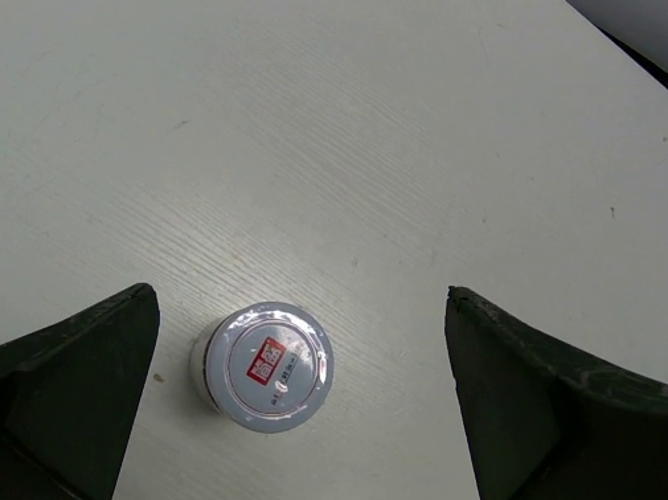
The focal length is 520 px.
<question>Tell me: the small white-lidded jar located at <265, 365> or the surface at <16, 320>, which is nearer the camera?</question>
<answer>The small white-lidded jar located at <265, 365>.</answer>
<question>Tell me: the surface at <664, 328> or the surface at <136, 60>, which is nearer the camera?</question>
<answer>The surface at <136, 60>.</answer>
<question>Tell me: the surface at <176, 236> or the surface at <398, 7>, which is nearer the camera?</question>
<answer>The surface at <176, 236>.</answer>
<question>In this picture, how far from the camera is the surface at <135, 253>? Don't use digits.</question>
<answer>Three hundred twenty-three millimetres.</answer>
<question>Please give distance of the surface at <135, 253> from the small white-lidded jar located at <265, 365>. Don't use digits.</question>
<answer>One hundred thirty-three millimetres.</answer>
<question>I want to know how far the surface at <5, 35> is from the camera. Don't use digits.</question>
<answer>Three hundred twenty millimetres.</answer>
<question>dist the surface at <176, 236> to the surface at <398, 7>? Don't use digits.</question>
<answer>Two hundred sixty-nine millimetres.</answer>
